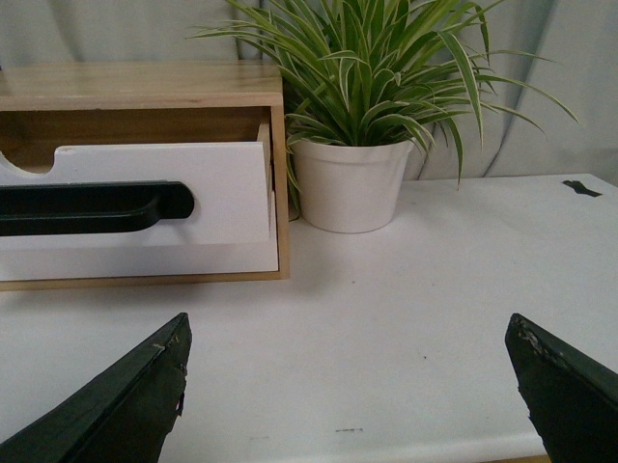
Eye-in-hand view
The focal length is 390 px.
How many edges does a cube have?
12 edges
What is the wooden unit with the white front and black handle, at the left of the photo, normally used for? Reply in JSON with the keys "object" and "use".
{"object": "wooden drawer unit", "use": "storing small items"}
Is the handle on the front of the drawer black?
Yes, it is black.
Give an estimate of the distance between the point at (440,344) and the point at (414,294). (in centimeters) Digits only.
7.6
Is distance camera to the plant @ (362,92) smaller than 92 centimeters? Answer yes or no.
Yes
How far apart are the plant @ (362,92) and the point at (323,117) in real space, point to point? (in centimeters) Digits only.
6.3
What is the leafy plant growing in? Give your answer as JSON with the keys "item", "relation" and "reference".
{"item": "leafy plant", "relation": "in", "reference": "white pot"}
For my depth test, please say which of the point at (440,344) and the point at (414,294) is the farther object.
point at (414,294)
